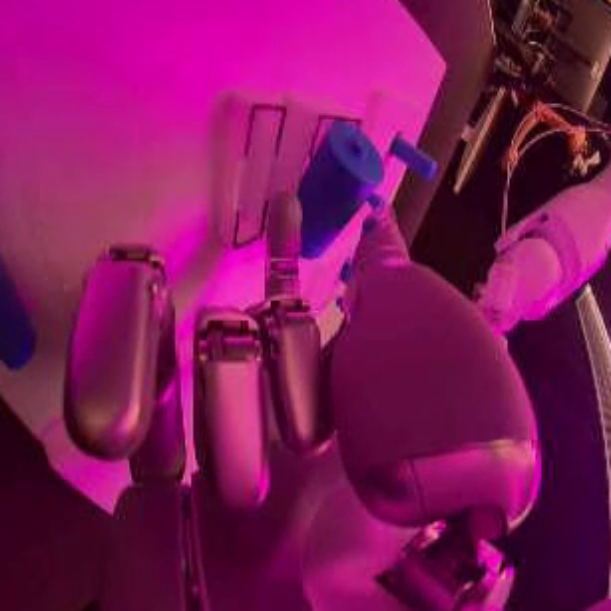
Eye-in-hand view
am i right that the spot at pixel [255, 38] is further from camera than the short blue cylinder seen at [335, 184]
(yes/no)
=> no
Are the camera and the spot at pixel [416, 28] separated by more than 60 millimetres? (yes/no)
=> yes
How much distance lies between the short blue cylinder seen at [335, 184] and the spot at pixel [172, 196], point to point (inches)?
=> around 2.7 inches
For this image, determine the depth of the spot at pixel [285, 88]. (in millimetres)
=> around 105 millimetres
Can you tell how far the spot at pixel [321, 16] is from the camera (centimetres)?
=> around 9.3 centimetres
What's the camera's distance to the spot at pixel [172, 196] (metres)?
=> around 0.095 metres
